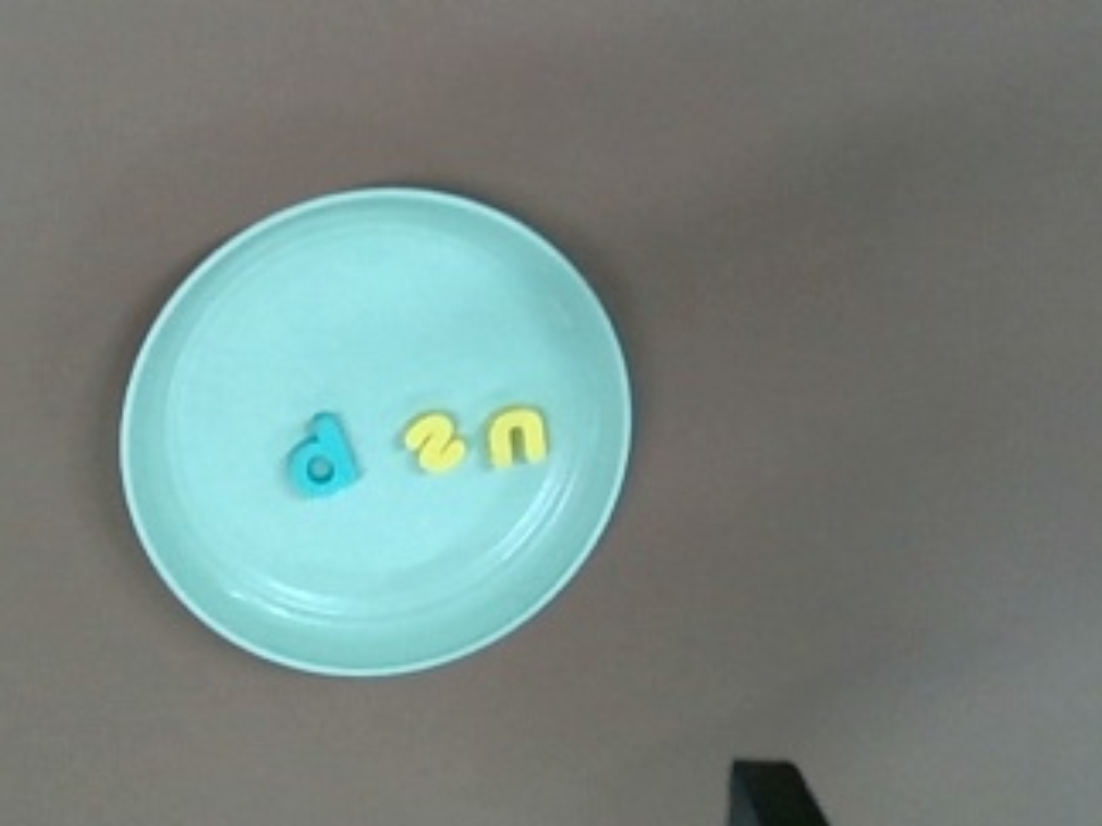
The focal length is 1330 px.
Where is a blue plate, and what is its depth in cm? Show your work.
Pixel: (377, 407)
Edge pixels: (124, 431), (629, 431)
Size in pixels = 629 - 124 = 505 px
Real size ≈ 19.6 cm
Distance from the camera = focal length · real size / size in pixels = 1330 · 19.6 / 505 = 51.6 cm
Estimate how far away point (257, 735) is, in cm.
55.7
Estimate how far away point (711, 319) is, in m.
0.55
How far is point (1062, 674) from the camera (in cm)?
63.3
